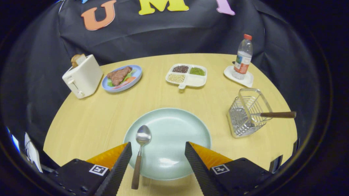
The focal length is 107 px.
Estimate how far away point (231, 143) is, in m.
0.193
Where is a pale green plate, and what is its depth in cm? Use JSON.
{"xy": [177, 132], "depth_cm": 24.2}
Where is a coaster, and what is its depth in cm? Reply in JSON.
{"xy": [238, 76], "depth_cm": 34.1}
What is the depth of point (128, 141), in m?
0.228
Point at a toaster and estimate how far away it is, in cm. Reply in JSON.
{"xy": [82, 76], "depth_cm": 34.3}
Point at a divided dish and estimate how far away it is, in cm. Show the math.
Pixel: (186, 75)
Opposite edges: (166, 75), (207, 78)
Span in the image = sqrt((207 - 166)^2 + (78 - 75)^2) = 41 px
Actual span ≈ 16.2 cm
Distance from the camera = focal length * actual span / span in the image = 107 * 16.2 / 41 = 42.3 cm
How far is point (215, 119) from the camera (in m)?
0.255
